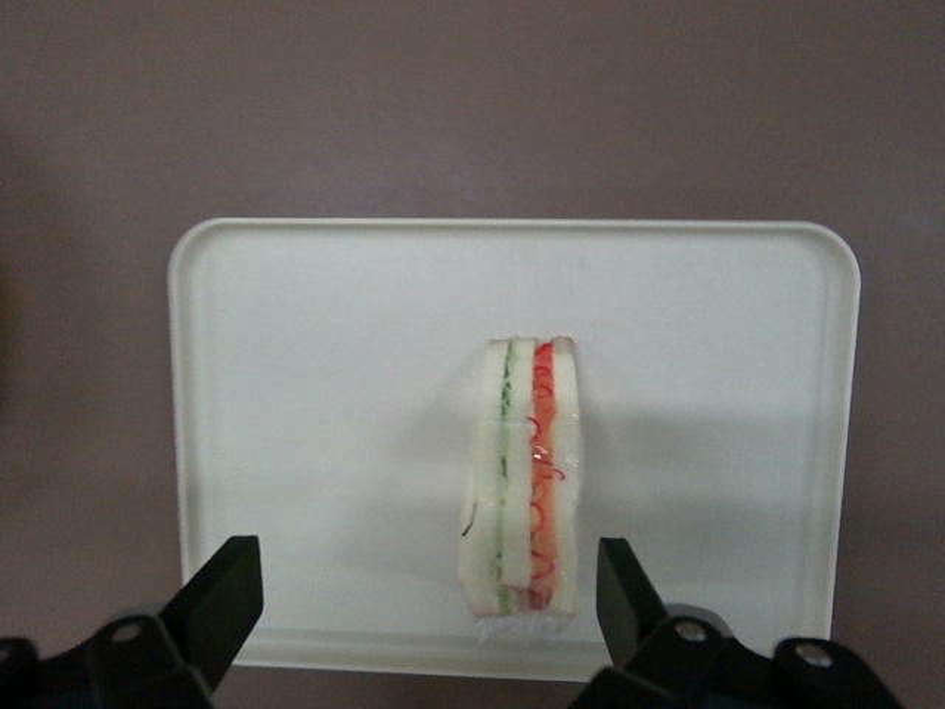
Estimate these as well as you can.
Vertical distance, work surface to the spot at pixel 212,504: 0.0 centimeters.
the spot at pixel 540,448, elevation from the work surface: 5.8 centimeters.
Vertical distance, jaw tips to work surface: 16.9 centimeters.
